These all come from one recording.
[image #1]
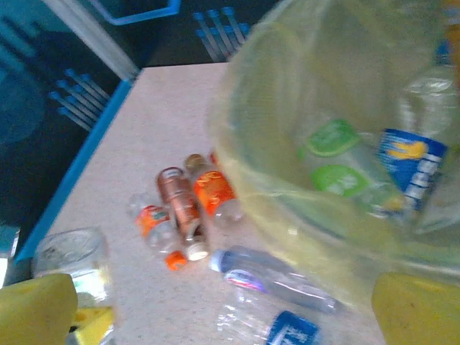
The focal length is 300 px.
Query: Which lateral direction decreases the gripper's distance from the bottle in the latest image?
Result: Left
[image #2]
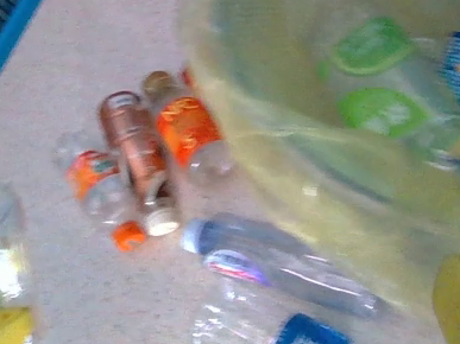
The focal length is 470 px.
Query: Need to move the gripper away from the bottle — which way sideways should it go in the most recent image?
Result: Right
